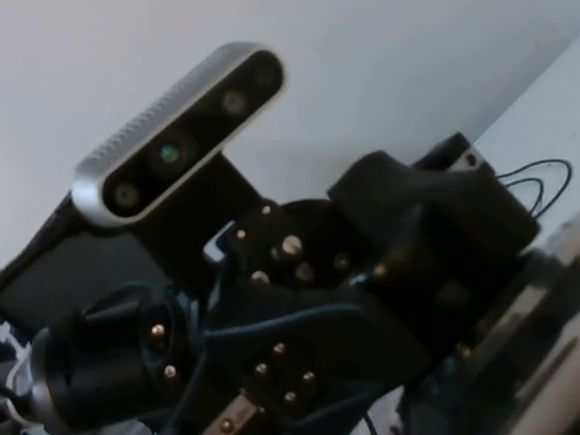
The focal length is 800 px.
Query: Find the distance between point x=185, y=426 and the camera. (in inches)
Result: 9.4 inches
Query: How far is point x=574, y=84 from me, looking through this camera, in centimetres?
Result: 107.6 centimetres
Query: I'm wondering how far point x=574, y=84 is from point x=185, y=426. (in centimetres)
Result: 96.2 centimetres
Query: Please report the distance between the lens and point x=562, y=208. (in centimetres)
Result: 88.8 centimetres
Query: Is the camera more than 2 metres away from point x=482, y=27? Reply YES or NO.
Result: NO
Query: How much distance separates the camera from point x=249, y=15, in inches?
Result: 41.8 inches
